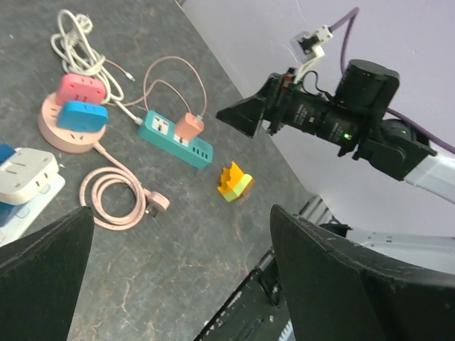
<question>If this photo were flipped left-to-right, would the teal power strip @ column 157, row 129 appear to the left or right of the white power strip @ column 0, row 236?</question>
<answer>Left</answer>
<question>If you removed whichever of the pink plastic plug @ column 82, row 88 or the teal power strip @ column 157, row 129 is further right in the image, which would remain?</question>
<answer>The pink plastic plug</answer>
<question>To drag the pink plastic plug @ column 82, row 88 toward the centre of the photo, which way should it be pulled, left or right?</question>
<answer>Right</answer>
<question>If I rotate the picture 270 degrees clockwise, is the gripper above or below the blue plastic plug @ column 82, row 116?</question>
<answer>Above</answer>
<question>Reading the picture as a north-up map, is the blue plastic plug @ column 82, row 116 further south than the white power strip @ column 0, row 236?</question>
<answer>No</answer>
